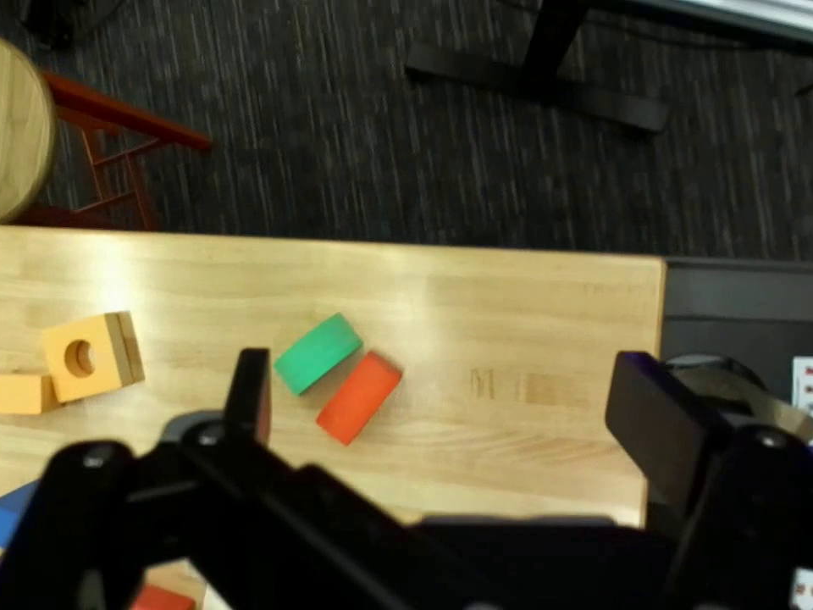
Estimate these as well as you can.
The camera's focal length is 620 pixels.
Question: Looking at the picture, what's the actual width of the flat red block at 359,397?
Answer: My estimate is 37 mm.

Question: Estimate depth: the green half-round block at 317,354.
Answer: Around 543 mm.

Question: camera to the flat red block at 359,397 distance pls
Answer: Looks like 536 mm.

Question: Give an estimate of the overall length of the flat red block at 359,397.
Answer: around 84 mm

